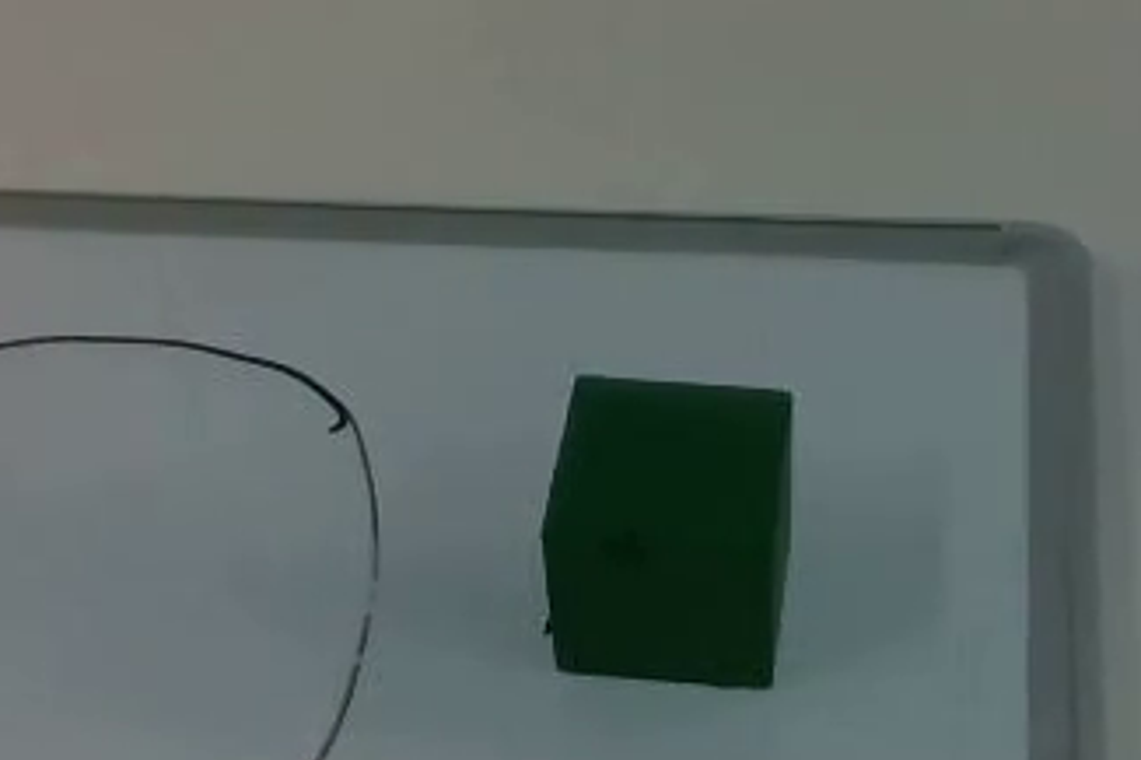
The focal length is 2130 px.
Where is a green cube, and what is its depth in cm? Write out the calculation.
Position in the image: (666, 530)
Edge pixels: (656, 680), (677, 383)
Apparent span = sqrt((677 - 656)**2 + (680 - 383)**2) = 298 px
True span ~ 6.7 cm
Distance from the camera = focal length * true span / apparent span = 2130 * 6.7 / 298 = 47.9 cm
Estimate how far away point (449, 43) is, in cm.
66.7
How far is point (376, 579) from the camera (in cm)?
51.2
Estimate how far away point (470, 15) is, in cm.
67.7
